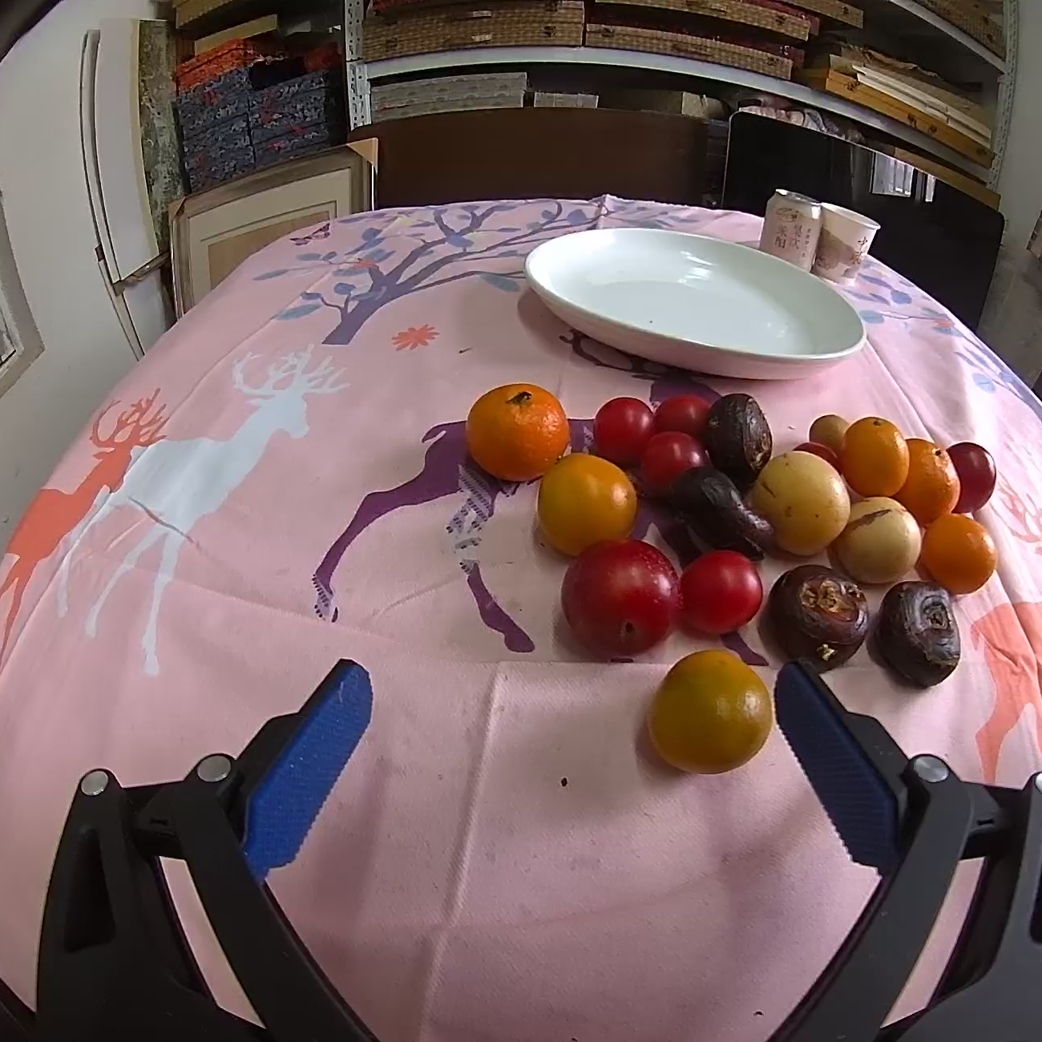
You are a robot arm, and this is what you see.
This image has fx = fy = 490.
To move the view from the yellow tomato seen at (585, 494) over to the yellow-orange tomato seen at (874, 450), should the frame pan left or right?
right

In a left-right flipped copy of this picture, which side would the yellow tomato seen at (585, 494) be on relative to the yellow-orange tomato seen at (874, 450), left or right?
right

